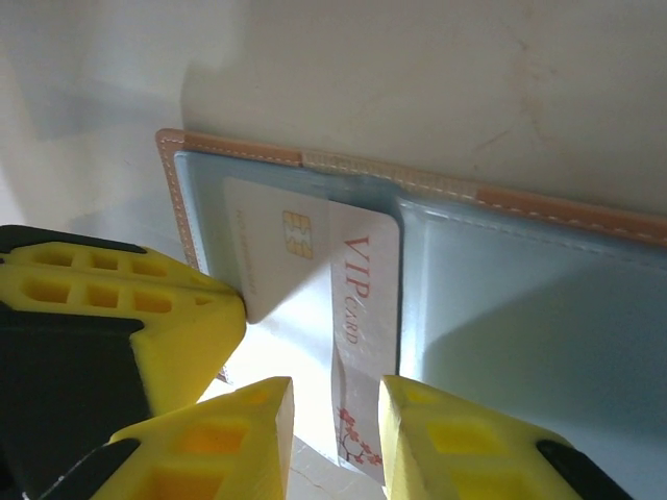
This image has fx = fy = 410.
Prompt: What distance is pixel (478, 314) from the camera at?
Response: 8.4cm

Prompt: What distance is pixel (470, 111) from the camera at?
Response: 7.2cm

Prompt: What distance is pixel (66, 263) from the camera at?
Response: 11.8cm

